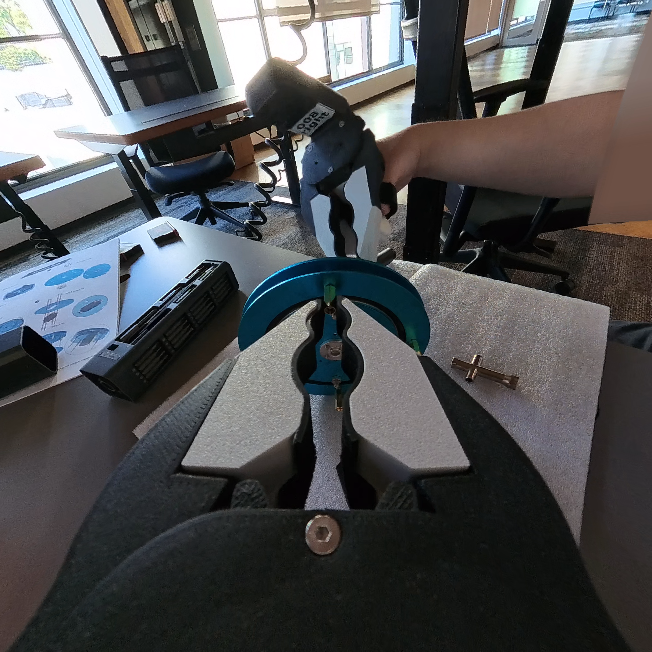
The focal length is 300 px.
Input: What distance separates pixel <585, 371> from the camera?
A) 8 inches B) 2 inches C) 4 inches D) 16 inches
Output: A
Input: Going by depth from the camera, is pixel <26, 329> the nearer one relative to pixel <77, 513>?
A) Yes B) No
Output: B
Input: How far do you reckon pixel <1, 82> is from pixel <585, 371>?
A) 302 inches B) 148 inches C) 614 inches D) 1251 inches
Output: B
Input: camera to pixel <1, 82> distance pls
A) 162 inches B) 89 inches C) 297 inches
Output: B
